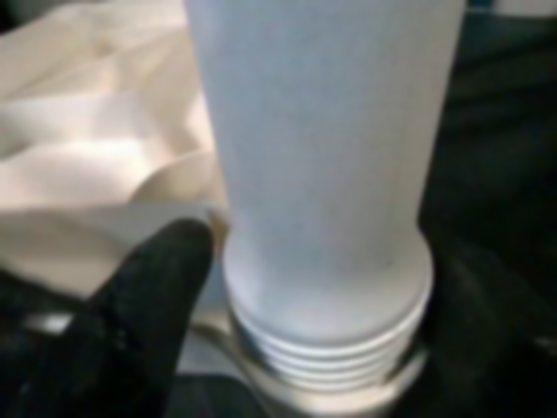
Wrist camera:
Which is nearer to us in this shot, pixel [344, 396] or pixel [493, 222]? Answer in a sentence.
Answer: That would be pixel [344, 396].
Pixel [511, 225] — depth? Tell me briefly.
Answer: Estimated at 18.9 centimeters.
